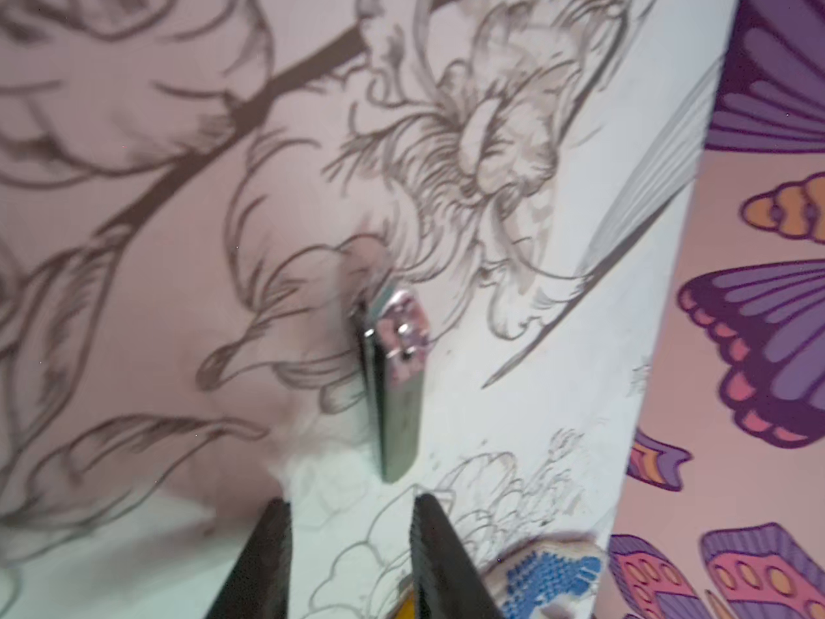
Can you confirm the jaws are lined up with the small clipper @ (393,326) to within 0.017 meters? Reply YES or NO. NO
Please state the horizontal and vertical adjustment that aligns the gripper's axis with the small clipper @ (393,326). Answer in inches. The gripper should go 0.3 inches right and 1.5 inches up.
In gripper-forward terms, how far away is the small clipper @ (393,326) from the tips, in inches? Estimated 0.5 inches.
